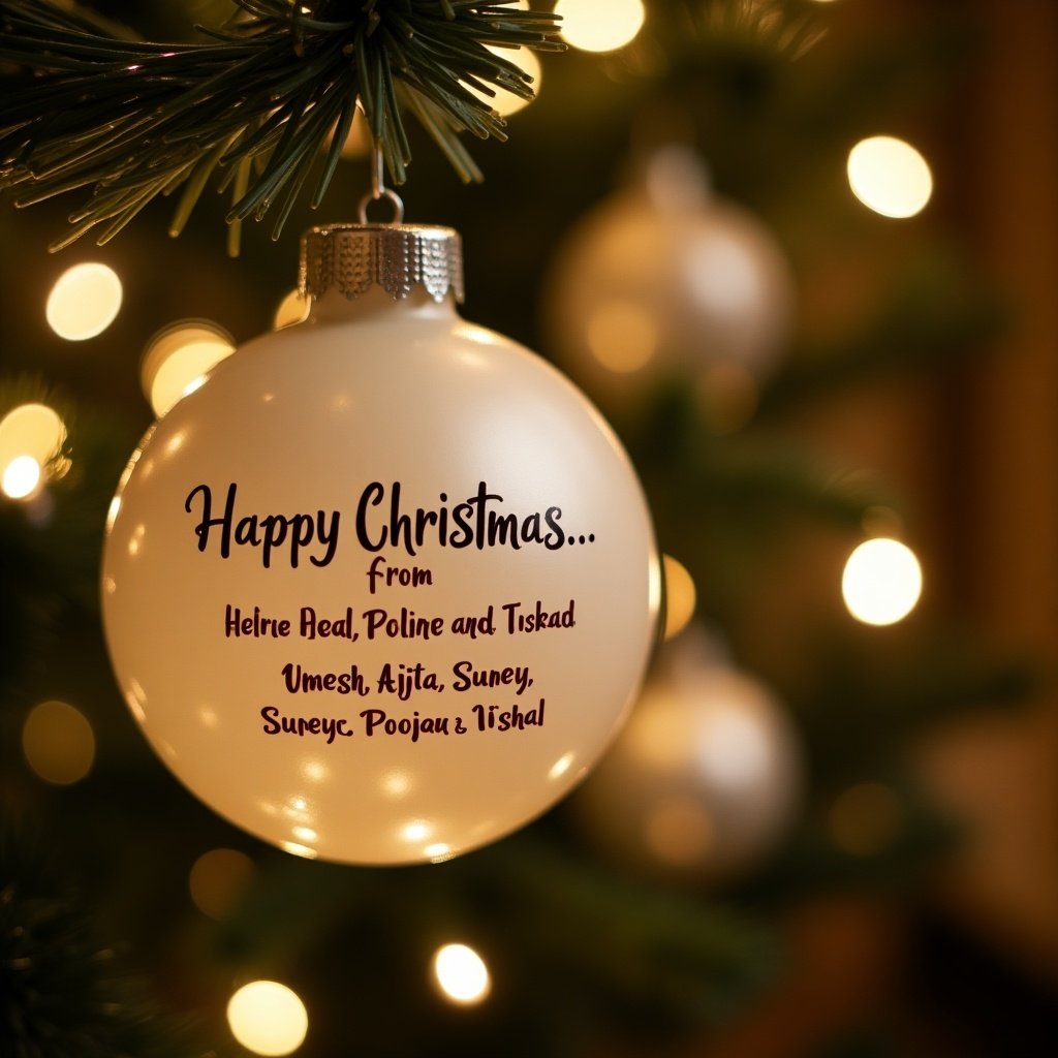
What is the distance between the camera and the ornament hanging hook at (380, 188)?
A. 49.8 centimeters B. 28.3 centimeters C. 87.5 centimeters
B. 28.3 centimeters
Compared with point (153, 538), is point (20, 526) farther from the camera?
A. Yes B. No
A. Yes
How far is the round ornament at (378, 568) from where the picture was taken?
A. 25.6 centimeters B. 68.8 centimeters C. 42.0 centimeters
A. 25.6 centimeters
